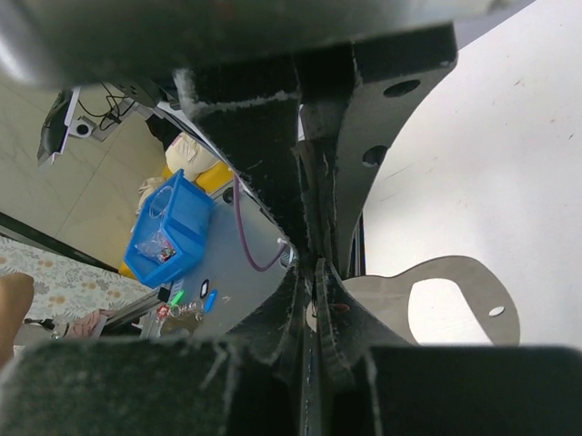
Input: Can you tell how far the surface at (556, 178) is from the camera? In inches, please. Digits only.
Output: 15.3
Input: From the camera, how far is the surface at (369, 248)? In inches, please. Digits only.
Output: 20.7
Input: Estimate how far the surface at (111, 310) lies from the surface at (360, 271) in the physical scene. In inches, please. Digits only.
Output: 30.9
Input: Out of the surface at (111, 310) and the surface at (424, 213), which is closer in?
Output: surface at (424, 213)
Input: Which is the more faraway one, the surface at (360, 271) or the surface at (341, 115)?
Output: surface at (360, 271)
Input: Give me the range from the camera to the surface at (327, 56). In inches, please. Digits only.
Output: 3.1
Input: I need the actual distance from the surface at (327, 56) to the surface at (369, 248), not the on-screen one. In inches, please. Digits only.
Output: 18.2
